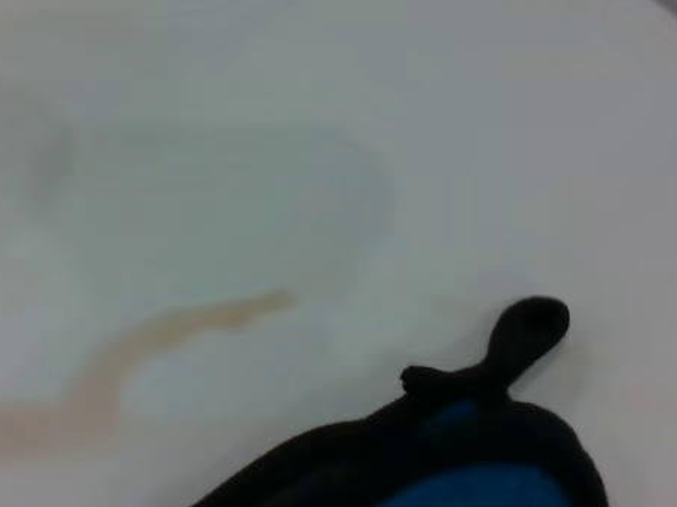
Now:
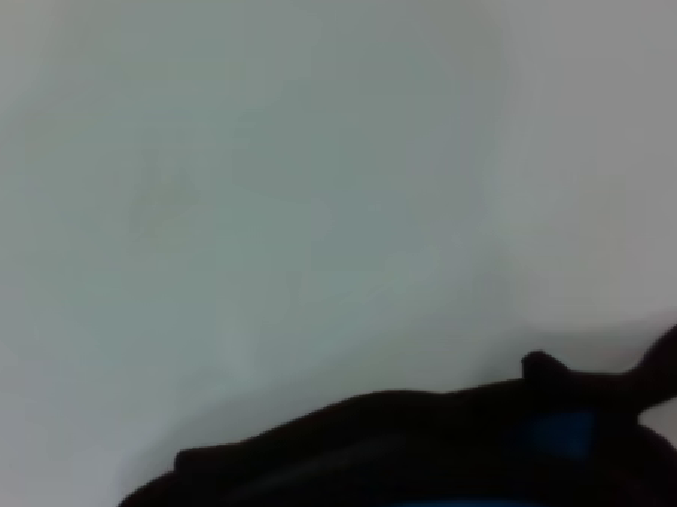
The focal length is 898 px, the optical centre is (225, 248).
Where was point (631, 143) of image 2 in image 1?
out of view
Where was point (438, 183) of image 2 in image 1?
out of view
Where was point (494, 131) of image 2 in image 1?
out of view
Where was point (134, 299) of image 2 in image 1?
out of view
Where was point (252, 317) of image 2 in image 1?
out of view
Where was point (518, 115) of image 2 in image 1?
out of view
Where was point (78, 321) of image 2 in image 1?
out of view
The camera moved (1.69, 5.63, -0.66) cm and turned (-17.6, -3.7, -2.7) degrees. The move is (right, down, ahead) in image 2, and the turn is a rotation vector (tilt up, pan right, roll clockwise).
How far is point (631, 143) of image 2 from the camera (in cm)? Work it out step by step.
Same point in image 1: out of view, so can't triangulate
Estimated depth ~ 22.2 cm
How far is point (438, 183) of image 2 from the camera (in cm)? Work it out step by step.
Same point in image 1: out of view, so can't triangulate
Estimated depth ~ 21.9 cm
